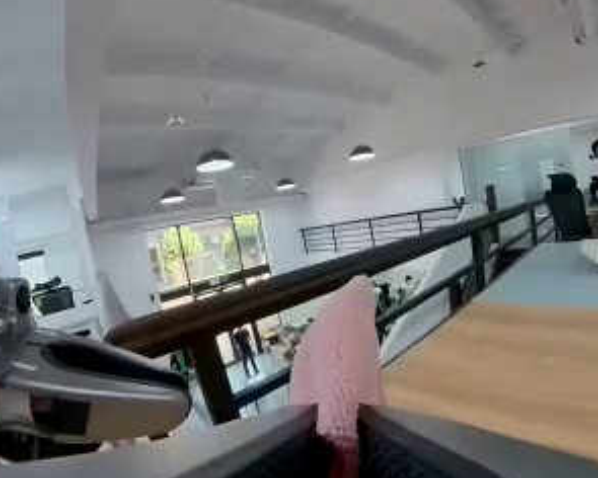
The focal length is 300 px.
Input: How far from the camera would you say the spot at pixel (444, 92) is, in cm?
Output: It's roughly 558.4 cm from the lens.
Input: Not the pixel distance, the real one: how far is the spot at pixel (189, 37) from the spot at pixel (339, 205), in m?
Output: It's about 4.794 m.
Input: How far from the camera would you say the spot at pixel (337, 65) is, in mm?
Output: I'd say 4980 mm.
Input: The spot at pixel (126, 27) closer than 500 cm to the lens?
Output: yes
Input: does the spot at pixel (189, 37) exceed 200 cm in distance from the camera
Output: yes
